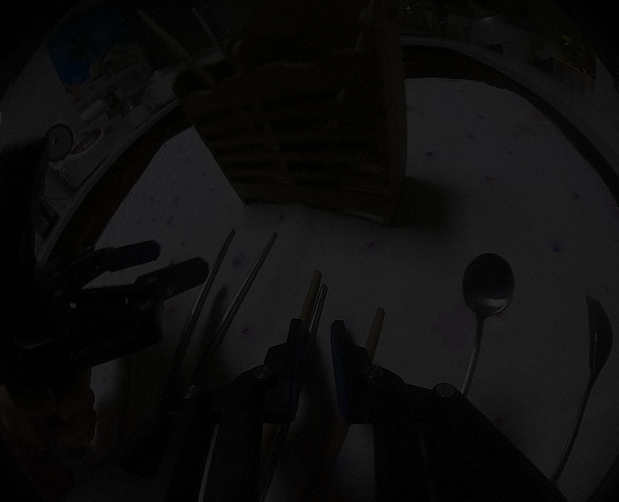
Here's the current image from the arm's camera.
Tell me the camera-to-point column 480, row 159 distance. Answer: Maybe 173 mm.
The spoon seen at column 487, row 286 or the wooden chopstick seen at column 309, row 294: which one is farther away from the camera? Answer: It would be the wooden chopstick.
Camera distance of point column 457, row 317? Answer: Around 114 mm.
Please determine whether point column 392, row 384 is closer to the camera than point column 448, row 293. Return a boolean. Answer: true
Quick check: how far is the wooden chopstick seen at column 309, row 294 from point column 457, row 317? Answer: It comes to 89 mm.
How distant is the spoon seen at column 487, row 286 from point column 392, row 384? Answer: Roughly 83 mm in a straight line.
